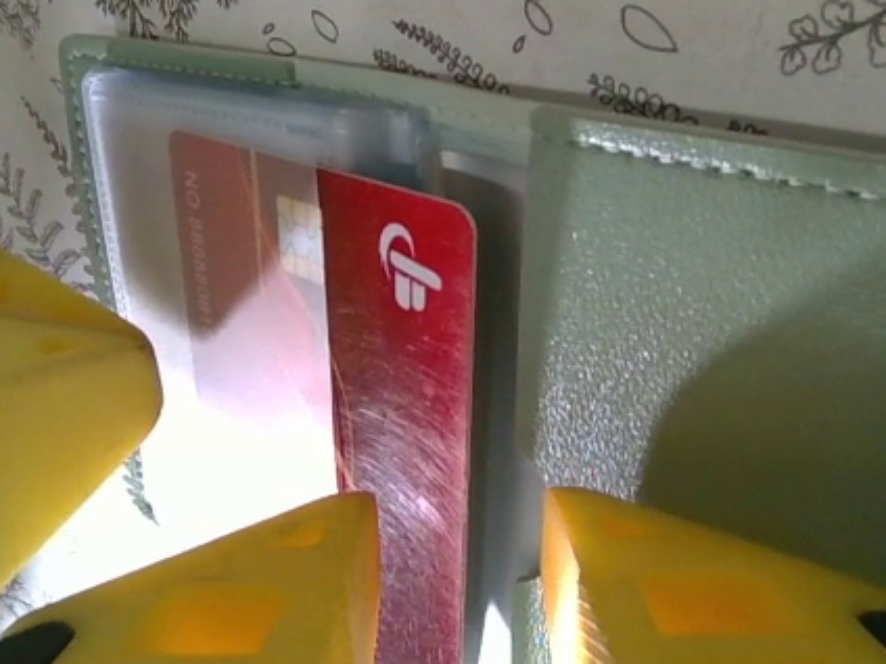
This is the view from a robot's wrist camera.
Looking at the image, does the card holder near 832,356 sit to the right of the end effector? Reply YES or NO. YES
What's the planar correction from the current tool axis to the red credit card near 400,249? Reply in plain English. The alignment correction needed for the red credit card near 400,249 in the gripper's frame is 0.7 cm left and 2.8 cm up.
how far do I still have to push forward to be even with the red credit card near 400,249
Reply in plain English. To be level with the red credit card near 400,249, the gripper must still advance 1.5 cm.
